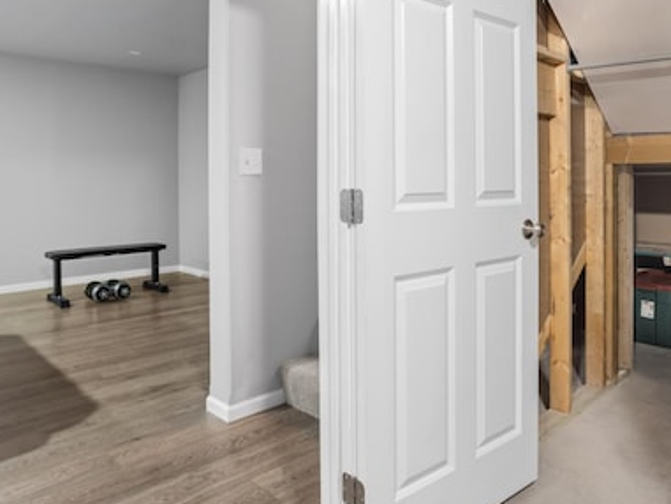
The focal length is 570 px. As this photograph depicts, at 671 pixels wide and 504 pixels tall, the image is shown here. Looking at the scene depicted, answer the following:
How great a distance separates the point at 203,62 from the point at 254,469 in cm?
518

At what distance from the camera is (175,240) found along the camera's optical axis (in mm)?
7171

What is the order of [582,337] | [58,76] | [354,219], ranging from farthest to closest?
[58,76]
[582,337]
[354,219]

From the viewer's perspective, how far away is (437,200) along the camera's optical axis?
166cm

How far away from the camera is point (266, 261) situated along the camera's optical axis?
110 inches

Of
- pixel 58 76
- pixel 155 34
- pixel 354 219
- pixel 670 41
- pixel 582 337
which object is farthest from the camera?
pixel 58 76

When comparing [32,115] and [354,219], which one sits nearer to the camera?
[354,219]

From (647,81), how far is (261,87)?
1826 mm

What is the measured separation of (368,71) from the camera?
147 centimetres

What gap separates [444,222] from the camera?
65.8 inches

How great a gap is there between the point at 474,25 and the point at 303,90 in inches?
49.0

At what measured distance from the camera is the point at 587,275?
9.71 feet

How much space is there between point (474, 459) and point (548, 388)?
3.82ft

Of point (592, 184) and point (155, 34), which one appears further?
point (155, 34)

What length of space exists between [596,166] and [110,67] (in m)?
5.62

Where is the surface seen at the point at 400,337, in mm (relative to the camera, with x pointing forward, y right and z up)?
(1599, 183, -235)

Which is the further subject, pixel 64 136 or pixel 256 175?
pixel 64 136

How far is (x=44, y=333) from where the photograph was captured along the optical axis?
4.23 meters

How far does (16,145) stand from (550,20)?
5521 millimetres

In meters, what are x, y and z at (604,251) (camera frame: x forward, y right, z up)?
(2.94, 1.42, 0.01)

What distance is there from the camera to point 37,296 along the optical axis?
571cm

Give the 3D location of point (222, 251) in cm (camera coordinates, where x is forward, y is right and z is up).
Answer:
(267, -52, 1)

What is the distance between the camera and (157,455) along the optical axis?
2.37 m
